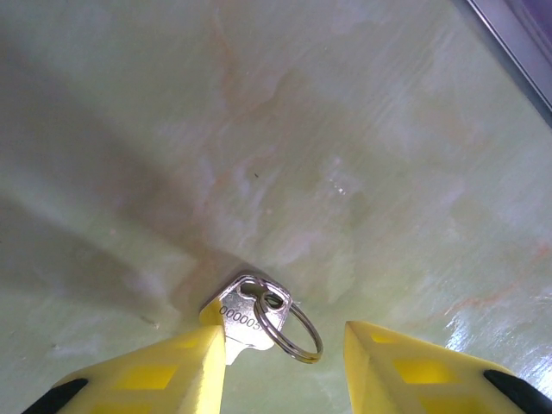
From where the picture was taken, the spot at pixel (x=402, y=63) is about 7.9 centimeters away.
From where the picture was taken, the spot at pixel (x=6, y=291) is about 8.4 centimeters away.
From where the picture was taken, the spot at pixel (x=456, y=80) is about 8.3 centimeters away.
